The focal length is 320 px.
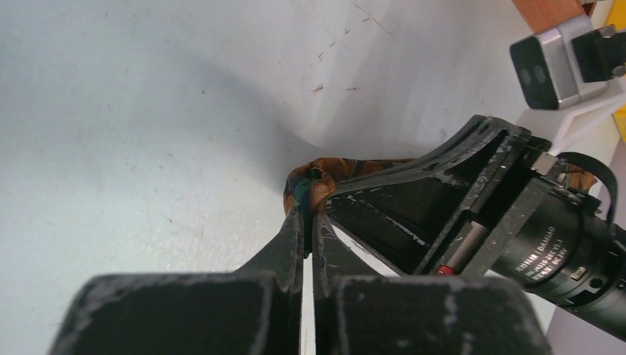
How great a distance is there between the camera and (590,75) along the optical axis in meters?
0.149

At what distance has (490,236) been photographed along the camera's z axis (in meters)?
0.156

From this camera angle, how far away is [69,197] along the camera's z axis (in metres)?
0.145

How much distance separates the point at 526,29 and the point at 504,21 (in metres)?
0.051

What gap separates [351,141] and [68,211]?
173 mm

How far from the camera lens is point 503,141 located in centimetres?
15.6

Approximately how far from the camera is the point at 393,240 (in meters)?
0.188

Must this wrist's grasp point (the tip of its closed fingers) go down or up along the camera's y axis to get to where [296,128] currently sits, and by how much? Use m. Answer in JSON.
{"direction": "up", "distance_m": 0.050}

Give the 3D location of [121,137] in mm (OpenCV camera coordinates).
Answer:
(-93, -19, 151)

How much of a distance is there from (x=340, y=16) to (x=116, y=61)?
0.444 ft

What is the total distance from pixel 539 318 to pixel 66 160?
0.807 meters

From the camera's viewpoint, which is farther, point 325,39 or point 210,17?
point 325,39

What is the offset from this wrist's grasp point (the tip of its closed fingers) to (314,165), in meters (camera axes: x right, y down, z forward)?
(0.002, -0.026, 0.060)

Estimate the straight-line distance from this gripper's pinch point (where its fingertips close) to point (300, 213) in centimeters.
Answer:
1.7

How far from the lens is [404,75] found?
0.828 ft

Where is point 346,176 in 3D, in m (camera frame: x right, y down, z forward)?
(0.021, -0.001, 0.218)

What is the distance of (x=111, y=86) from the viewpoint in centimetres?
14.5

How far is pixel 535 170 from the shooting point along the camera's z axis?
0.147 m

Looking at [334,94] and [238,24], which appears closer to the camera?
[238,24]

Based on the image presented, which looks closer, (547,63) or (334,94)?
(547,63)

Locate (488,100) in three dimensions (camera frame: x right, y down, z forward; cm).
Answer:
(18.3, -8.1, 33.3)

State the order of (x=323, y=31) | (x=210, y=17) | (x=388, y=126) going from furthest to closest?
1. (x=388, y=126)
2. (x=323, y=31)
3. (x=210, y=17)

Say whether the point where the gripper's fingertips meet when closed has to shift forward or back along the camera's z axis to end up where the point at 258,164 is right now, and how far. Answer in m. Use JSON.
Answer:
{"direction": "forward", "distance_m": 0.047}

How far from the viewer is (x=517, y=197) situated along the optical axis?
0.496 ft

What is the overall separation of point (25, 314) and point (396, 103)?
257mm

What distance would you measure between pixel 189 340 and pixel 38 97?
0.500 feet

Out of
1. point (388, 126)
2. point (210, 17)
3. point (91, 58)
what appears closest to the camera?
point (91, 58)
